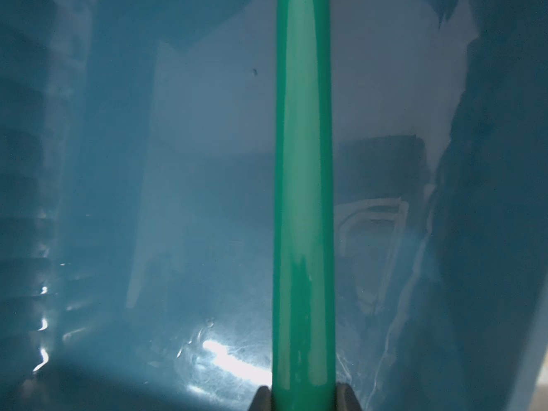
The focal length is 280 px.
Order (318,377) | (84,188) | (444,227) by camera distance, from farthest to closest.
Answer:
(84,188) > (444,227) > (318,377)

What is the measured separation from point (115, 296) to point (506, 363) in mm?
196

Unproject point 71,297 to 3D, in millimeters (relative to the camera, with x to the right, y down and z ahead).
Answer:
(-123, 54, 182)

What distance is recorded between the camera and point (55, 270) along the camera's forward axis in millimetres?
181

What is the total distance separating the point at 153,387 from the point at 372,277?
0.150 m

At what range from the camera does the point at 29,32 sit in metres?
0.161

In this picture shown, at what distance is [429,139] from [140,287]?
181 millimetres

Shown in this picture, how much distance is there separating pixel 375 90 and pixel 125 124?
0.138 metres

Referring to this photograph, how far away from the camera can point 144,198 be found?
172 millimetres

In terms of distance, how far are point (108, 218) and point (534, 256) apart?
7.94 inches

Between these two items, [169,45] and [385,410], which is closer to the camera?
[385,410]

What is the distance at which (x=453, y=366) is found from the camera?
0.329 feet

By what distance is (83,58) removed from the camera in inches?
6.99

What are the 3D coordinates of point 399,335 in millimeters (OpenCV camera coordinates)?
(69, 66, 140)

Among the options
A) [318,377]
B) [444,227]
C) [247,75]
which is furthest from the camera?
[247,75]

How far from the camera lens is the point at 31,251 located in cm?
17.1

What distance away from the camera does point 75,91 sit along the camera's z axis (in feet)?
0.583

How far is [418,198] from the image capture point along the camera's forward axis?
0.138 m

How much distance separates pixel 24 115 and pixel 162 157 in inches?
2.57

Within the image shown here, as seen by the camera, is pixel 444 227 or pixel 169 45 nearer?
pixel 444 227

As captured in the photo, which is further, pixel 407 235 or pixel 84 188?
pixel 84 188

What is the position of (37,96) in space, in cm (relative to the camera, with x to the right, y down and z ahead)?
(-12.1, -5.2, 16.7)

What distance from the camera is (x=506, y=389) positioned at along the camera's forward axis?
0.238 feet
